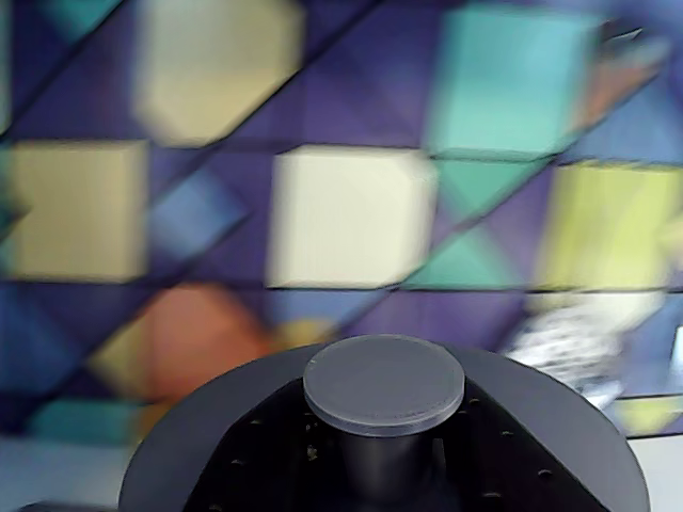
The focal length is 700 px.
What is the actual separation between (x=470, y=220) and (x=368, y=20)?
0.304 ft

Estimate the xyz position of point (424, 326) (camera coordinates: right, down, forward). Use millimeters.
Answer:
(26, 33, 311)

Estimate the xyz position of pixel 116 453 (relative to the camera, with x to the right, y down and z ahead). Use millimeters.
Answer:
(-115, 93, 314)

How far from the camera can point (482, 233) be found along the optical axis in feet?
0.987

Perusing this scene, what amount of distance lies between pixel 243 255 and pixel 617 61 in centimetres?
17.7

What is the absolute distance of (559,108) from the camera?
0.950 feet

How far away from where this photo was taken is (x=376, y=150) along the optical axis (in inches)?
11.22

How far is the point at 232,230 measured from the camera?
286 mm

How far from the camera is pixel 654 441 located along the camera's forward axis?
0.356 metres

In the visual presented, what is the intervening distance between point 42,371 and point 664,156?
291 mm

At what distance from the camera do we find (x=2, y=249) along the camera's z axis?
278 mm

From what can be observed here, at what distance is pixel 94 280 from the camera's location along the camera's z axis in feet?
0.940

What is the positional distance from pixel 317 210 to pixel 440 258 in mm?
57

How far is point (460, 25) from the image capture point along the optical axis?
27.5 centimetres

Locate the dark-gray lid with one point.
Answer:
(582, 426)
